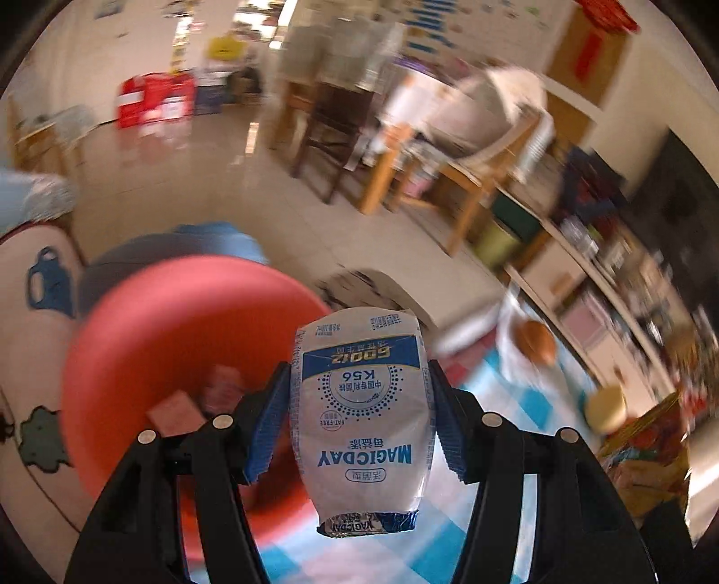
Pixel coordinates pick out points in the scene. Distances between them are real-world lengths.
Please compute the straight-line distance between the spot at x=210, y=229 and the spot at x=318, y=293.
Approximately 29 cm
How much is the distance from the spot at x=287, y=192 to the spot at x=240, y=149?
Approximately 66 cm
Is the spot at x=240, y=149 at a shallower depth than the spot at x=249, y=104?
Yes
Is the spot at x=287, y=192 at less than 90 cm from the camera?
No
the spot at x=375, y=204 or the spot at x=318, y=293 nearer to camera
The spot at x=318, y=293
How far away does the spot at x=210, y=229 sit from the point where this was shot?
Approximately 29 cm
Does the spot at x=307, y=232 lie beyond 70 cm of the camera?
Yes
